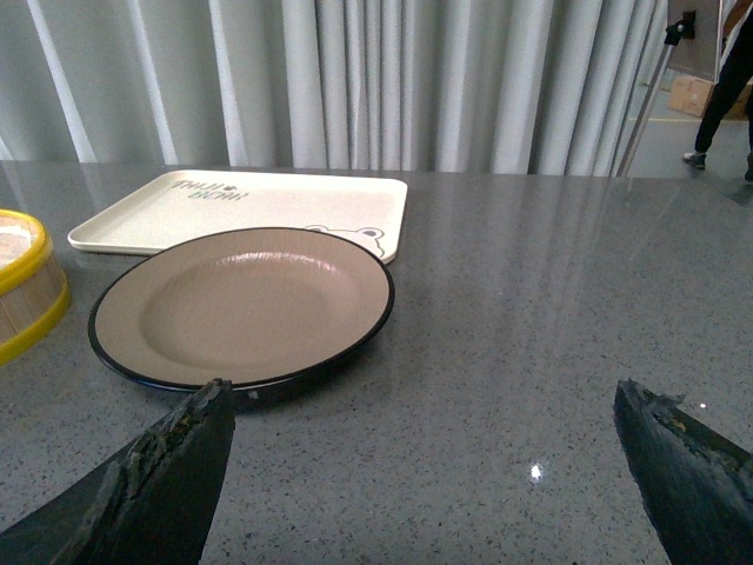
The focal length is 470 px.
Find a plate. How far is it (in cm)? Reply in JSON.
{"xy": [257, 306], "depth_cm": 39.7}
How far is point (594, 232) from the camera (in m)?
0.577
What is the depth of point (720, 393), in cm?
33.3
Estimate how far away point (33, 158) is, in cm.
85.0
